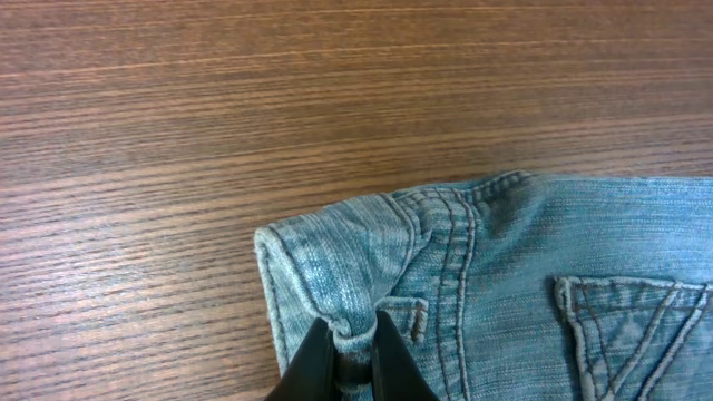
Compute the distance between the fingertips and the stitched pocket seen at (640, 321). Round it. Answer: 11cm
